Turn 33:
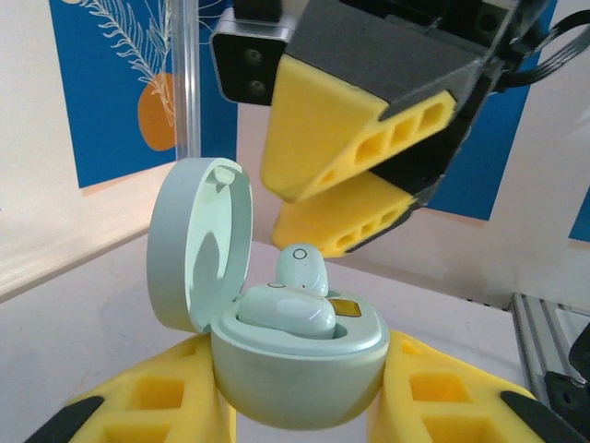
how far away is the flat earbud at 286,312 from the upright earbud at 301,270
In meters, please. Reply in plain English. About 0.022 m.
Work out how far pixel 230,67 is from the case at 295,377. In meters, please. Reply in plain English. Around 0.156 m, point to point.
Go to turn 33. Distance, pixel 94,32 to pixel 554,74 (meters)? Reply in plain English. It's about 0.729 m.
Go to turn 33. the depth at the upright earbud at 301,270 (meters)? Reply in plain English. Depth: 0.100 m.
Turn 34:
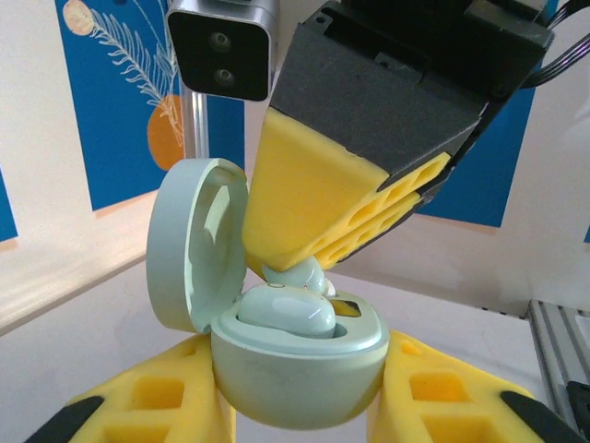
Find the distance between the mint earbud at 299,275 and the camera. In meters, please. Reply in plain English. Looks like 0.096 m.
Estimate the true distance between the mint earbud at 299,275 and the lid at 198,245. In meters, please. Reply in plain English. ~0.029 m
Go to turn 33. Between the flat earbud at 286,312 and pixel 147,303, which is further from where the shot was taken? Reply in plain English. Pixel 147,303 is the farther one.
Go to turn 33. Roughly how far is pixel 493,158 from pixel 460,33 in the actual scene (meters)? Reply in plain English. Somewhere around 0.567 m.
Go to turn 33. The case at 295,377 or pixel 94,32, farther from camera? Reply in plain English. That would be pixel 94,32.
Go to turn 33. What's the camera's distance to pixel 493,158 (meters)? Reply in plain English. 0.613 m from the camera.
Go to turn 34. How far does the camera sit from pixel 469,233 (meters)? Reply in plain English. Maybe 0.665 m.
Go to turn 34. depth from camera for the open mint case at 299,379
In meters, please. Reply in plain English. Approximately 0.068 m.
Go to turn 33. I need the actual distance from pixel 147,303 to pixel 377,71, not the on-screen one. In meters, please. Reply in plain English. I get 0.545 m.
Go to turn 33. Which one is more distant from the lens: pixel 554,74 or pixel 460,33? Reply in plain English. Pixel 554,74 is the more distant one.
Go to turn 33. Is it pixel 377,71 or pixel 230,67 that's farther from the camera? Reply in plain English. Pixel 230,67 is deeper.
